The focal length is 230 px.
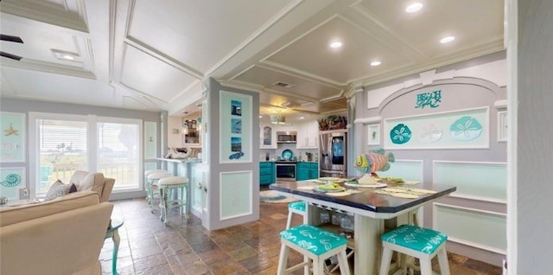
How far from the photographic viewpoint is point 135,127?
589 cm

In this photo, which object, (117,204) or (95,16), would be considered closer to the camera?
(95,16)

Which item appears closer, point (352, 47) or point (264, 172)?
point (352, 47)

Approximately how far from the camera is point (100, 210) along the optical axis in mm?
1522

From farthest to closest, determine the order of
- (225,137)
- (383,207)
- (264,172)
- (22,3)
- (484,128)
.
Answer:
(264,172) > (225,137) > (484,128) > (22,3) > (383,207)

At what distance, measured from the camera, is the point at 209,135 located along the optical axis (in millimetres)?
3400

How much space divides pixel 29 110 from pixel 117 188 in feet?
7.63

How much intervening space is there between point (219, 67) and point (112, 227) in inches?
82.1

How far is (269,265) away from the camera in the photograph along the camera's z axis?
93.4 inches

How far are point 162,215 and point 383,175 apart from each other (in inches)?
144

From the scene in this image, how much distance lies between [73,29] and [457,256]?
4.69 metres

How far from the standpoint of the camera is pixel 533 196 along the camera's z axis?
1.51ft

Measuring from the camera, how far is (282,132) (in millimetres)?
8234

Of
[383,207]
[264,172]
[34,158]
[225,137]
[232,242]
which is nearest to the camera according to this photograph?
[383,207]

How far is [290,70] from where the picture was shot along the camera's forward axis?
298 centimetres

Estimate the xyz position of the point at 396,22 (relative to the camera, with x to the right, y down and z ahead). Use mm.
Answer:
(1010, -973, 1933)

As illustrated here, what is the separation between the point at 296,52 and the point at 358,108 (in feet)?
5.26

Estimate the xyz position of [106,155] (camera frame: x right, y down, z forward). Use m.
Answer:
(-4.10, 0.43, 5.52)

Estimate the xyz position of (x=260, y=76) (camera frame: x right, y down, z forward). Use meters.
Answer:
(-0.23, -0.86, 3.23)

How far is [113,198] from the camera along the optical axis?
5402 mm

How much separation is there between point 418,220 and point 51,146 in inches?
272

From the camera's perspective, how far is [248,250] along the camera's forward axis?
273 centimetres

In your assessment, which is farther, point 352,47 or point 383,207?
point 352,47
